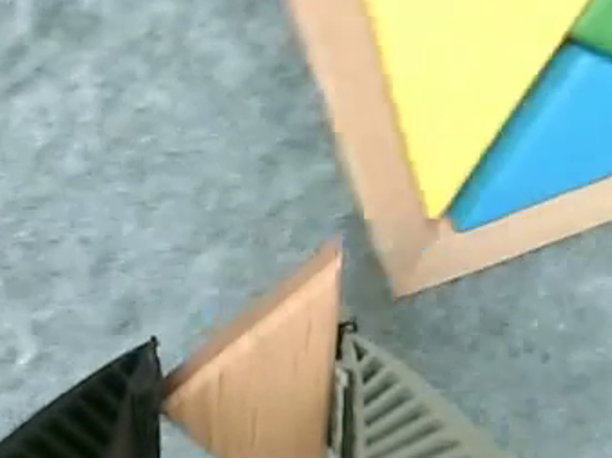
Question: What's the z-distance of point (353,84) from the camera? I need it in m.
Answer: About 0.125 metres from the camera.

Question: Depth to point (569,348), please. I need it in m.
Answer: Maybe 0.176 metres.

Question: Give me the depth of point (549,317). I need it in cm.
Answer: Roughly 17.1 centimetres.

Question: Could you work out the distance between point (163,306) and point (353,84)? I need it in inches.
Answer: About 2.3 inches apart.

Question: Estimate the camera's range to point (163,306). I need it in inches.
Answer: Estimated at 6.1 inches.

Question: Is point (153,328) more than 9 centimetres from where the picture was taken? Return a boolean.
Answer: True

